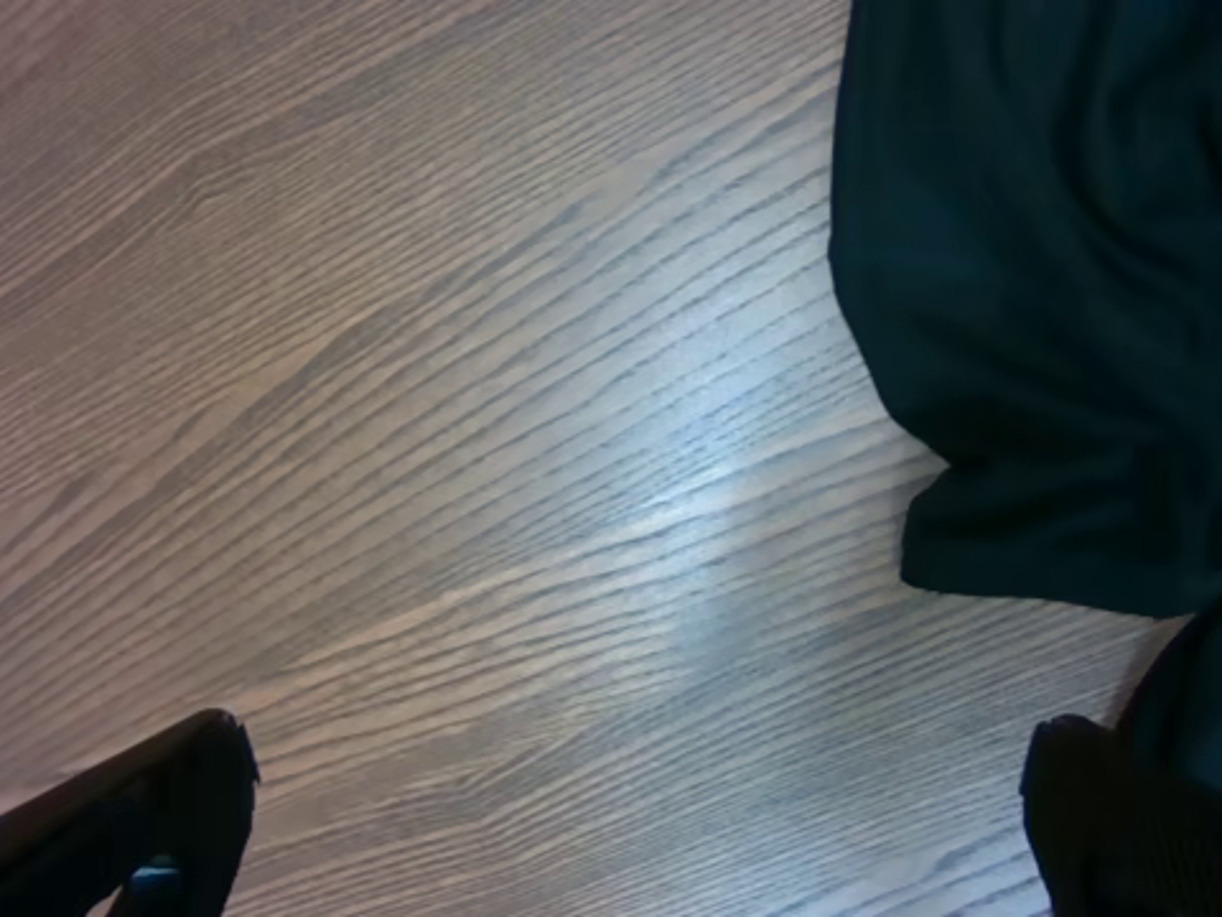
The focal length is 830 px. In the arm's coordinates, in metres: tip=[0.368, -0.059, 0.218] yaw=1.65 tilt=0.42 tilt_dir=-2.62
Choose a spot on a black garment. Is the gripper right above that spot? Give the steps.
Black garment: at (1144, 240)
Where the gripper would land: (751, 519)
Gap right in the image: about 0.128 m
Gap up in the image: about 0.097 m
Image right, in the arm's axes = (cos(yaw), sin(yaw)) = (cos(1.65), sin(1.65)) = (-0.079, 0.997)
Image up, in the arm's axes = (-sin(yaw), cos(yaw)) = (-0.997, -0.079)
Move = gap right * image right + gap up * image up = 0.128 * (-0.079, 0.997) + 0.097 * (-0.997, -0.079) = (-0.107, 0.120) m
Target = tip + move = (0.368, -0.059) + (-0.107, 0.120) = (0.261, 0.061) m
Length of the move = sqrt((-0.107)^2 + 0.120^2) = 0.161 m
Lined up (within 0.02 m)? 0.161 >= 0.02, so no
